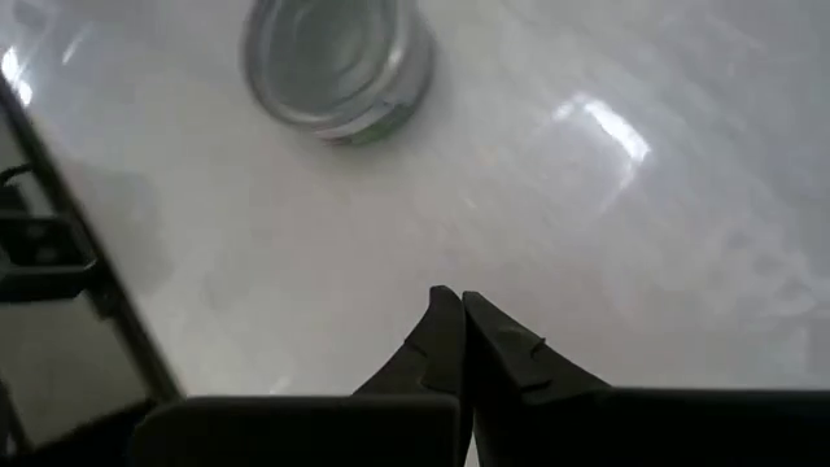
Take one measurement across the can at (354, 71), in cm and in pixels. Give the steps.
Physical span: about 9.0 cm
Edges: (245, 71), (431, 71)
Span in the image = 431 - 245 = 186 px
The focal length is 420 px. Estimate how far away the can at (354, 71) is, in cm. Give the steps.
Depth = focal length * physical span / span in the image = 420 * 9.0 / 186 = 20.3 cm
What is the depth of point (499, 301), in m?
0.188
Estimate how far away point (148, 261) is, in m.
0.257
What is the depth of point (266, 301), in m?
0.227
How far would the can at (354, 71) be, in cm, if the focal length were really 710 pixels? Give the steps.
Depth = focal length * physical span / span in the image = 710 * 9.0 / 186 = 34.4 cm
